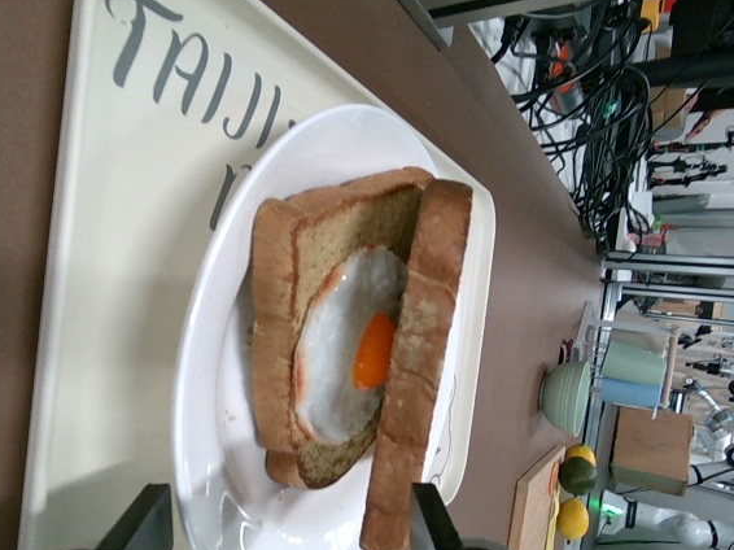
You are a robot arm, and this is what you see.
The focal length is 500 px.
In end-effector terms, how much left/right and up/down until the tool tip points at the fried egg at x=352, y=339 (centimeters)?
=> right by 2 cm / up by 5 cm
